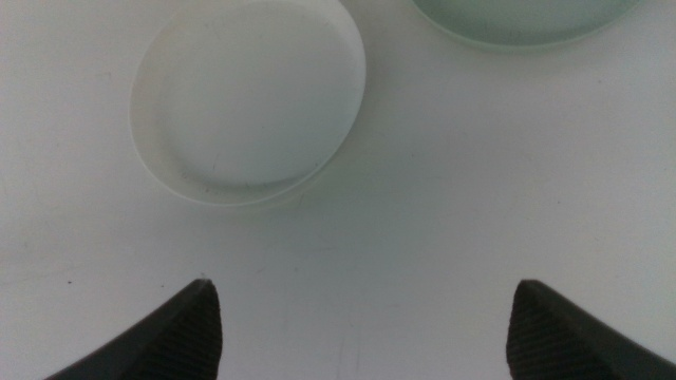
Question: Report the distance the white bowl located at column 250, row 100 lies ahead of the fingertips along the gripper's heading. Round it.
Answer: Approximately 27 cm.

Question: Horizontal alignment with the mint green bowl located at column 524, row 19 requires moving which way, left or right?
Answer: Right, judging by the image.

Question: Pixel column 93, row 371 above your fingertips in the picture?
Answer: No.

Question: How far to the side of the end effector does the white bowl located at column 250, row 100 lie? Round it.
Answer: 8 cm to the left, roughly.

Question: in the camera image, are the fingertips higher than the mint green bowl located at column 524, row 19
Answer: No.

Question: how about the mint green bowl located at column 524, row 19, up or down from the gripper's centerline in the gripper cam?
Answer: Up.

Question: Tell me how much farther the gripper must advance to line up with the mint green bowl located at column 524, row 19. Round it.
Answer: Roughly 26 cm ahead of the tips.

